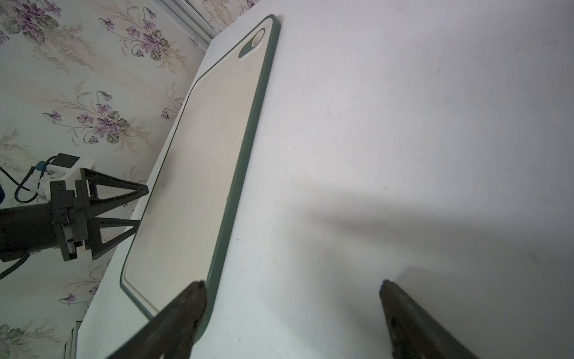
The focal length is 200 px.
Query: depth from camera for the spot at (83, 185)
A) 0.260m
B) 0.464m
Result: A)
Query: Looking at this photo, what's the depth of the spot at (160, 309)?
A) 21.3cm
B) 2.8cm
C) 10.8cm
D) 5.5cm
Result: A)
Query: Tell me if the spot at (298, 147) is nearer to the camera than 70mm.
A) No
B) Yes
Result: A)
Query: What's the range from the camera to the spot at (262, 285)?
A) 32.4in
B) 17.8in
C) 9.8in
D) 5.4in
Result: D)
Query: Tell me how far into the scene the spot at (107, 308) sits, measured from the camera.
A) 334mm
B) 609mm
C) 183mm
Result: A)
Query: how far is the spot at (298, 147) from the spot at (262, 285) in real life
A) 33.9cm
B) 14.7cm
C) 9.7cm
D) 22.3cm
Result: C)
